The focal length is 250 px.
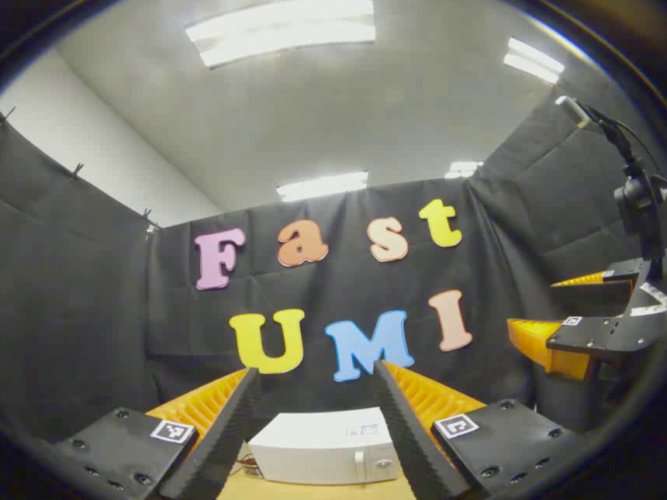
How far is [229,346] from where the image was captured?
3.304 ft

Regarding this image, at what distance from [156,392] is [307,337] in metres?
0.91

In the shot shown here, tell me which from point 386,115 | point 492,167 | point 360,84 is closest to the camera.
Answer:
point 492,167

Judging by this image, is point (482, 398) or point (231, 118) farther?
point (231, 118)

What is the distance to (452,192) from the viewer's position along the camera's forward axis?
55.66 inches

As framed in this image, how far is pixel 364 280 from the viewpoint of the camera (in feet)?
3.83

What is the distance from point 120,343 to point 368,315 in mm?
1239

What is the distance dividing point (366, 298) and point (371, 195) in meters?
0.68

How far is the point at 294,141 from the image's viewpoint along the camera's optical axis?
2691 mm

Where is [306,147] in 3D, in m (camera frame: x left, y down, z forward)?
(0.306, -1.445, 2.825)

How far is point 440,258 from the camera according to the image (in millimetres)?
1216

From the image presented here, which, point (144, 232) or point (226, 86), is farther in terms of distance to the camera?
point (226, 86)

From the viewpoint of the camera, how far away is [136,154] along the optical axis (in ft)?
6.09

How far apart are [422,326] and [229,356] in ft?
3.02

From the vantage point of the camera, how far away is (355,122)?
8.419 ft

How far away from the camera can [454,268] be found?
46.86 inches

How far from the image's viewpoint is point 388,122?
260.6cm

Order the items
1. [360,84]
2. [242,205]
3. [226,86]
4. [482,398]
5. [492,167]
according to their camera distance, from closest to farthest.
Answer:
[482,398] → [492,167] → [226,86] → [360,84] → [242,205]

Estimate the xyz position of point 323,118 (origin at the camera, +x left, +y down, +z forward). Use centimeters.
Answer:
(8.2, -169.3, 243.8)

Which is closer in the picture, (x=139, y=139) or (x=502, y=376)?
(x=502, y=376)

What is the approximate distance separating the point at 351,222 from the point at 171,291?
106.8cm

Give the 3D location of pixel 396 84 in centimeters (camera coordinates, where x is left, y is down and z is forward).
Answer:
(-74.4, -203.7, 207.2)

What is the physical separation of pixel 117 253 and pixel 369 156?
3123 mm
